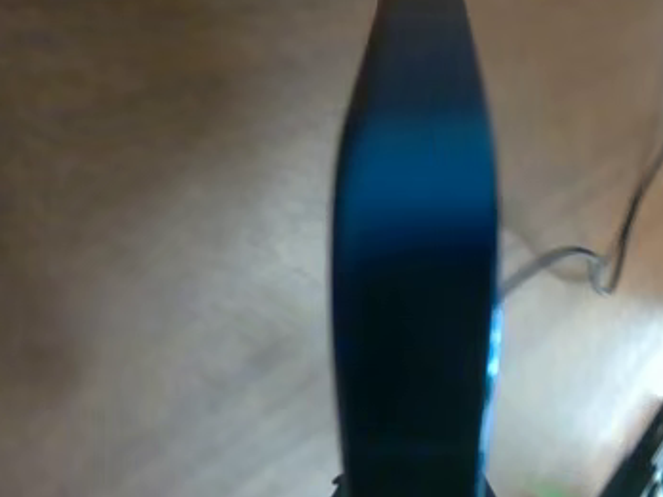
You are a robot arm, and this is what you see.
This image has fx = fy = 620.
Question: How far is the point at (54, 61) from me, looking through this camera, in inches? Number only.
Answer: 5.9

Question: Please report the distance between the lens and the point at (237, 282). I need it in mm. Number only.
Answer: 197

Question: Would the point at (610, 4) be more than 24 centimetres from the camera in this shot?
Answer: Yes.

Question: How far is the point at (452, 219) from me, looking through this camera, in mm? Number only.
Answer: 48

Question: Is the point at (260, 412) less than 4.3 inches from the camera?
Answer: No.

